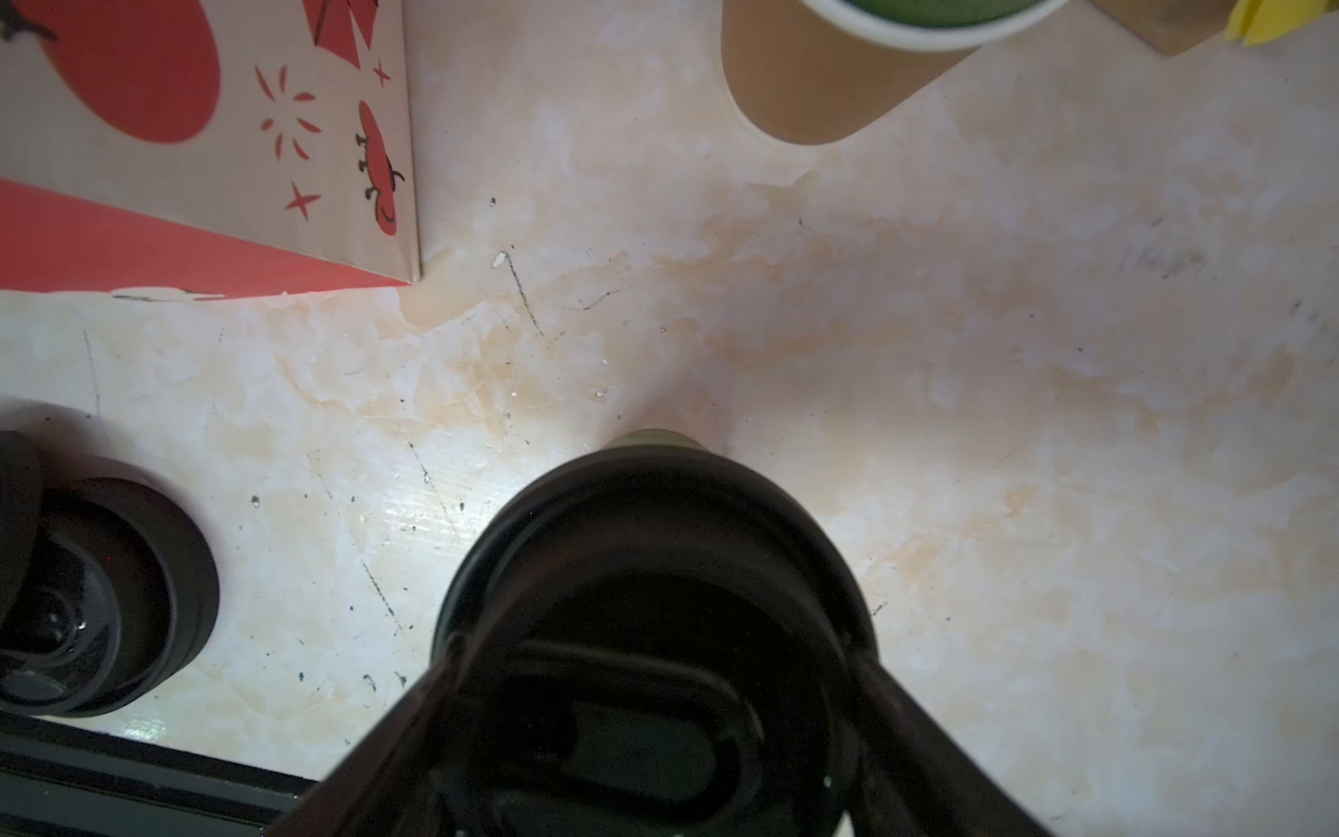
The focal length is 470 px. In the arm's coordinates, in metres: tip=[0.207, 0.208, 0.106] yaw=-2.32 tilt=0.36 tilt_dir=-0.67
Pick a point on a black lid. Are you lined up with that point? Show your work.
Black lid: at (653, 552)
Spot straight below the gripper: (645, 665)
Offset right in the picture ≈ 0.002 m
Offset up in the picture ≈ 0.029 m
Picture right, in the arm's axes = (cos(yaw), sin(yaw)) = (cos(-2.32), sin(-2.32)) = (-0.681, -0.732)
Picture up, in the arm's axes = (-sin(yaw), cos(yaw)) = (0.732, -0.681)
Move = offset right · picture right + offset up · picture up = 0.002 · (-0.681, -0.732) + 0.029 · (0.732, -0.681) = (0.020, -0.021) m
Goal = tip + move = (0.207, 0.208) + (0.020, -0.021) = (0.227, 0.187) m
Distance to move = √(0.020² + (-0.021)²) = 0.029 m
Lined up (within 0.02 m)? 0.029 ≥ 0.02, so no
